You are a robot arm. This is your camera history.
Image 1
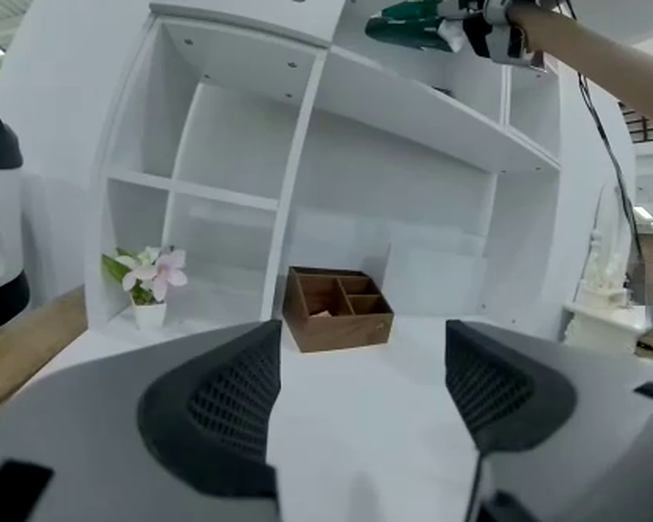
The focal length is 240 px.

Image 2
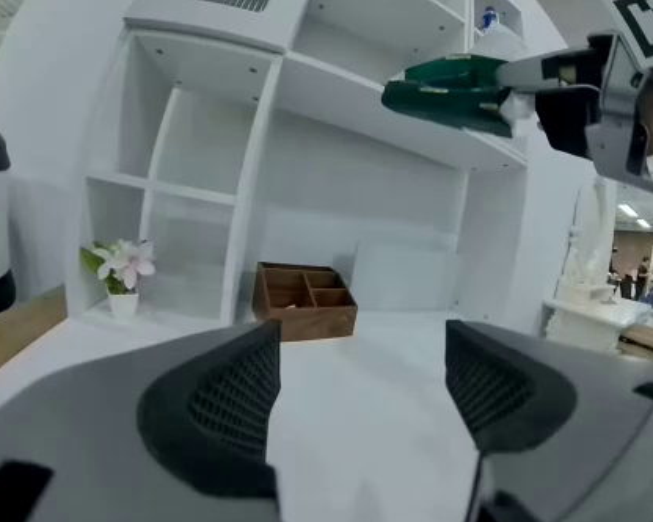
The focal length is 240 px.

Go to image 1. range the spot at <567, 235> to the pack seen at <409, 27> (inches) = 28.7
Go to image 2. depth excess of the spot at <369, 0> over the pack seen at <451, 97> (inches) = 7.1
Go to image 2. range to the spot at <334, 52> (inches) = 20.0
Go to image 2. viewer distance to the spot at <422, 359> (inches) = 18.0
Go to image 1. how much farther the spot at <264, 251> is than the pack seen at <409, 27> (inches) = 15.2
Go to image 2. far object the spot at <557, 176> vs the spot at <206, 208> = spot at <557, 176>
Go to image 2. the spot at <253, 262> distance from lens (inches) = 25.9
